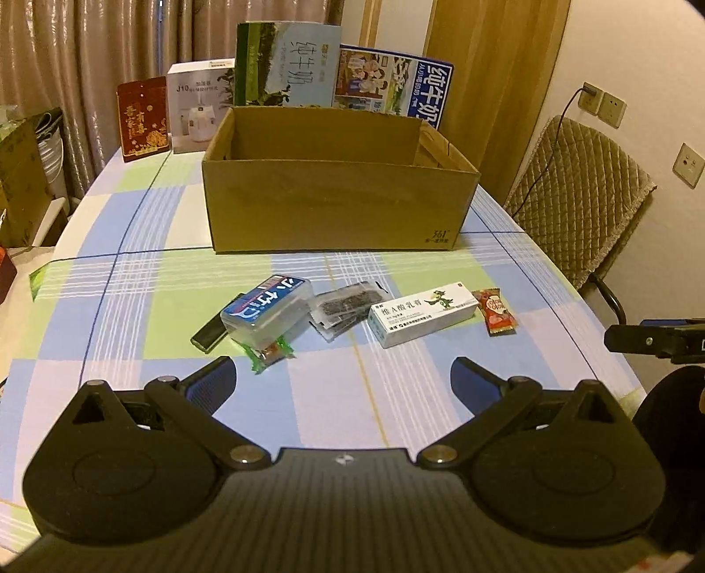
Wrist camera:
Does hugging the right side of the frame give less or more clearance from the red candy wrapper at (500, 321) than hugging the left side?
Less.
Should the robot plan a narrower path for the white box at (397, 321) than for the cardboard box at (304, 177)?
Yes.
